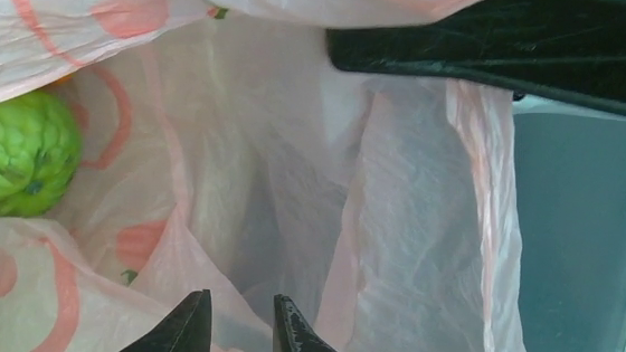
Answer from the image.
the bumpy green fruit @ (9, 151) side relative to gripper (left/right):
left
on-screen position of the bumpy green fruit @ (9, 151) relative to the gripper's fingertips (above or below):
above
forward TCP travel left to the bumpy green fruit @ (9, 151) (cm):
10
